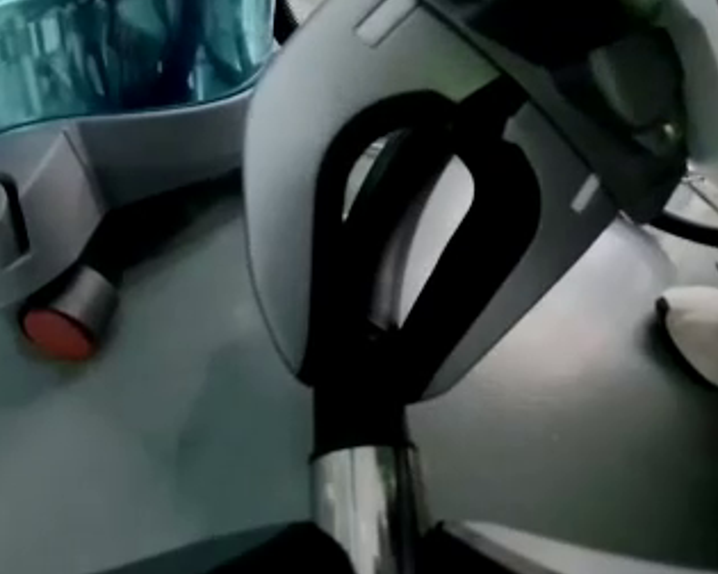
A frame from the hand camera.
Q1. What is the depth value of the chrome wand at x=365, y=515?
A1. Approx. 6.6 centimetres

Q2. Give me the depth of the spot at pixel x=185, y=463.
A2. Approx. 13.1 centimetres

Q3. How far away from the viewer does the spot at pixel x=518, y=342 sit?
A3. Approx. 21.7 centimetres

Q4. depth of the spot at pixel x=621, y=233
A4. Approx. 39.1 centimetres

